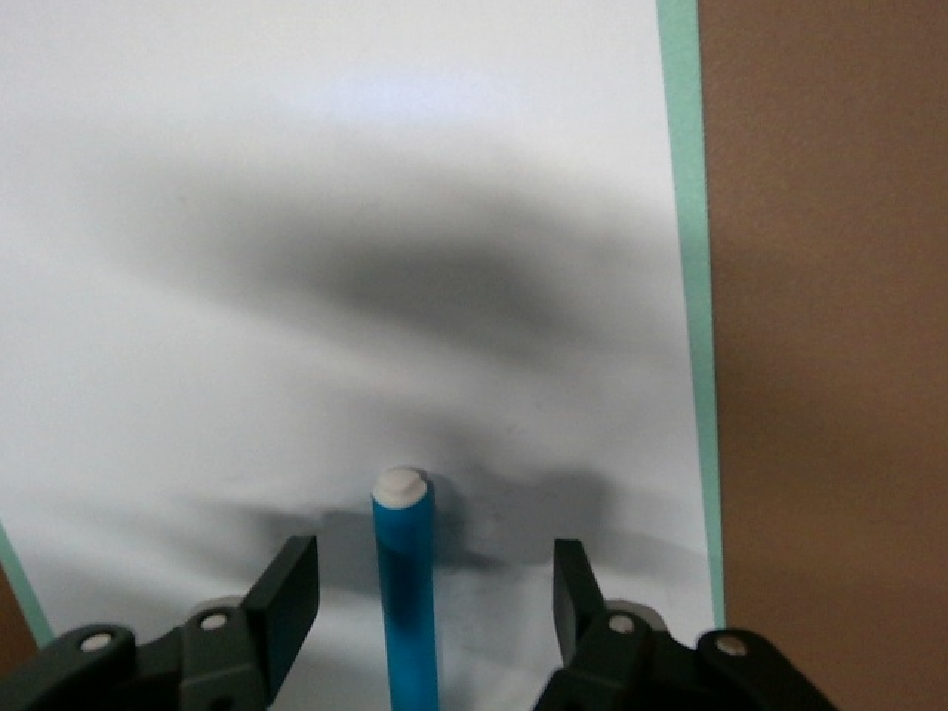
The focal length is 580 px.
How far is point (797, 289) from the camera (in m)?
0.155
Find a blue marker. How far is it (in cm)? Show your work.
Pixel: (403, 507)
Endpoints: (381, 590), (432, 589)
Span in pixels = √((432 − 381)² + (590 − 589)²) = 51 px
True span ≈ 1.5 cm
Distance from the camera = focal length × true span / span in pixels = 580 × 1.5 / 51 = 17.1 cm
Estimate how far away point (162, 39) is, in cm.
13.7
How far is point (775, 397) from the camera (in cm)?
16.3
